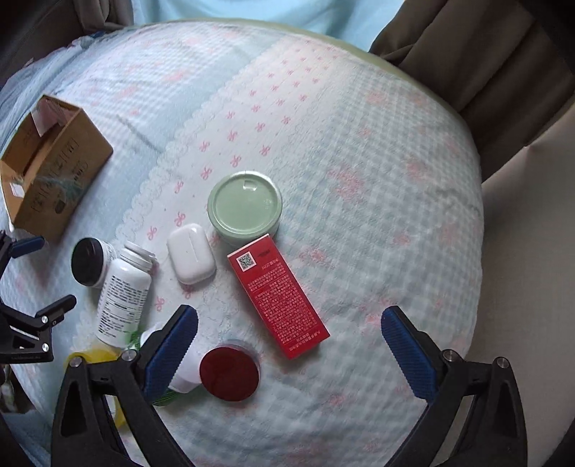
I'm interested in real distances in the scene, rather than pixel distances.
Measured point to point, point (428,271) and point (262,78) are 37.8 centimetres apart.
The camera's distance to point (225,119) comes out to 25.4 centimetres.
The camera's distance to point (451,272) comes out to 24.2 centimetres.
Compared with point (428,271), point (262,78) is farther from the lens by 4.8 centimetres.
